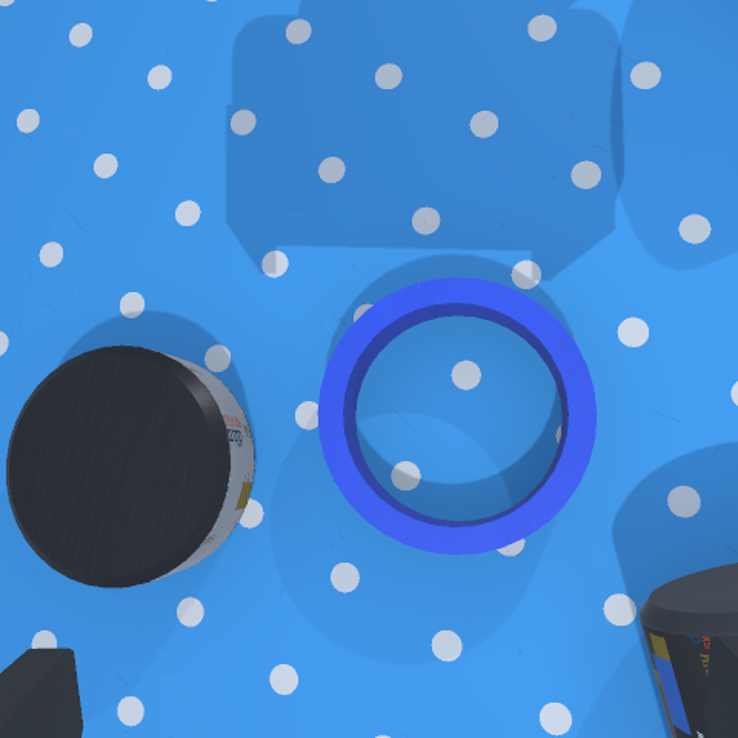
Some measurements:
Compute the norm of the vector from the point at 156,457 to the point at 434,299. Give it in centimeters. Approximately 11.0 centimetres.
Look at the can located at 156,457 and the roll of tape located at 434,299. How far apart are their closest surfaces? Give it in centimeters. Approximately 3.0 centimetres.
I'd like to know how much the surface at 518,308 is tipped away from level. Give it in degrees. Approximately 1°.
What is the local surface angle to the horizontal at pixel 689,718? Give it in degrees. Approximately 66°.
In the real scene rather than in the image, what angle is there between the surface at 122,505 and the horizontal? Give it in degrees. Approximately 0°.
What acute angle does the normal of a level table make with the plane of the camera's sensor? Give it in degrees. Approximately 78°.
